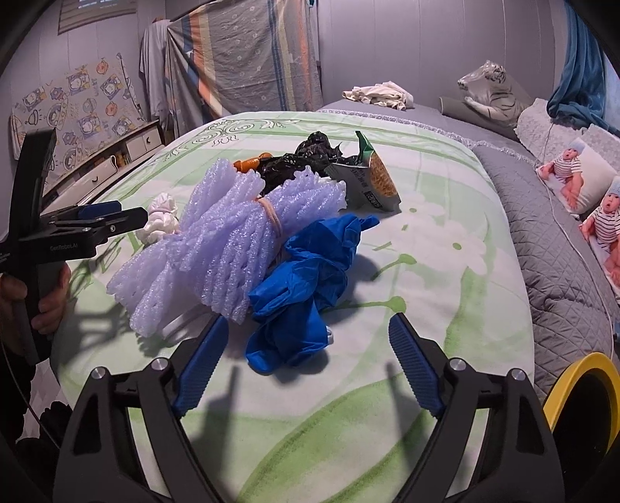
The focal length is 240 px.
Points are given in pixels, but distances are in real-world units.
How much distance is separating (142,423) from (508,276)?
30.6cm

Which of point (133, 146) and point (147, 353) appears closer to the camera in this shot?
point (147, 353)

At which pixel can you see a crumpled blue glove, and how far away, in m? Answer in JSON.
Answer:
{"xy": [302, 278], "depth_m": 0.131}

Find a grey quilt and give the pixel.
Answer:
(550, 263)

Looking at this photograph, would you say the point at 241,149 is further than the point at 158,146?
No

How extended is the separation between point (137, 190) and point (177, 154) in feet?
0.470

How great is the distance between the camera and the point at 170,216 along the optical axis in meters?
0.212

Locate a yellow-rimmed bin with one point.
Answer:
[581, 391]

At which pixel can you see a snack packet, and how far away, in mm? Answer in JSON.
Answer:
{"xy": [372, 178], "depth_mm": 210}

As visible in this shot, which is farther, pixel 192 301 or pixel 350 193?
pixel 350 193

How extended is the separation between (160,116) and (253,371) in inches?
125.74

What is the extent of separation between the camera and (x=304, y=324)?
12.8cm

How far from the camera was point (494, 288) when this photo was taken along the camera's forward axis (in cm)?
15.3

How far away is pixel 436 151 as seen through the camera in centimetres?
36.2

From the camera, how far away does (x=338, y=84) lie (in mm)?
1806

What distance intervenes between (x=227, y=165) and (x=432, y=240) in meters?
0.191

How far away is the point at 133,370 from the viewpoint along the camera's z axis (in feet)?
0.370

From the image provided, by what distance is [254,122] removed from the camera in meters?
0.529

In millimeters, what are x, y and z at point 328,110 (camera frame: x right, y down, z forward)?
(109, -824, 1213)

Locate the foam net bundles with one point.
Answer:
(233,240)

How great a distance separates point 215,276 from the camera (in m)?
0.122

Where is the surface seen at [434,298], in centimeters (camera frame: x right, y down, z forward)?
(9.0, 3.4, 15.3)
